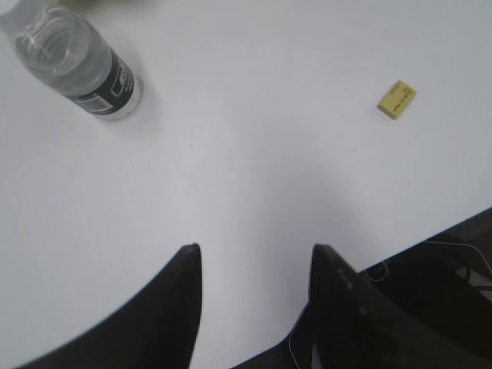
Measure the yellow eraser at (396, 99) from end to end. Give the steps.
True size: about 3.3 cm
Edge pixels: (386, 113), (408, 85)
Apparent size = sqrt((408 - 386)^2 + (113 - 85)^2) = 36 px
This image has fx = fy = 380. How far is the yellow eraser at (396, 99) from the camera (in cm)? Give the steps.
Depth = focal length * true size / apparent size = 380 * 3.3 / 36 = 34.8 cm
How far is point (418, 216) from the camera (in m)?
0.359
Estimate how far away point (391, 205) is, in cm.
36.2
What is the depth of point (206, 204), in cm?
37.1
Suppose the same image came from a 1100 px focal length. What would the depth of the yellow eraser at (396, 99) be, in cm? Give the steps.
Depth = focal length * true size / apparent size = 1100 * 3.3 / 36 = 100.8 cm
